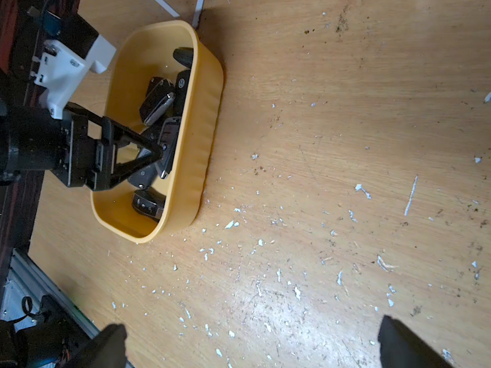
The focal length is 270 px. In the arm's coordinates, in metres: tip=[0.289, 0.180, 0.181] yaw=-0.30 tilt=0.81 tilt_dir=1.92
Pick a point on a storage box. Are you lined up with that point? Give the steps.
Storage box: at (197, 133)
Where the gripper would land if it went straight down: (351, 271)
Gap right in the image ~ -0.155 m
Gap up in the image ~ 0.136 m
Image right, in the arm's axes = (cos(yaw), sin(yaw)) = (cos(-0.30), sin(-0.30)) = (0.955, -0.296)
Image up, in the arm's axes = (-sin(yaw), cos(yaw)) = (0.296, 0.955)
Move = gap right * image right + gap up * image up = -0.155 * (0.955, -0.296) + 0.136 * (0.296, 0.955) = (-0.108, 0.176) m
New position = tip + move = (0.289, 0.180) + (-0.108, 0.176) = (0.181, 0.356) m
Length of the move = sqrt((-0.108)**2 + 0.176**2) = 0.206 m
Lined up (within 0.02 m)? 0.206 >= 0.02, so no
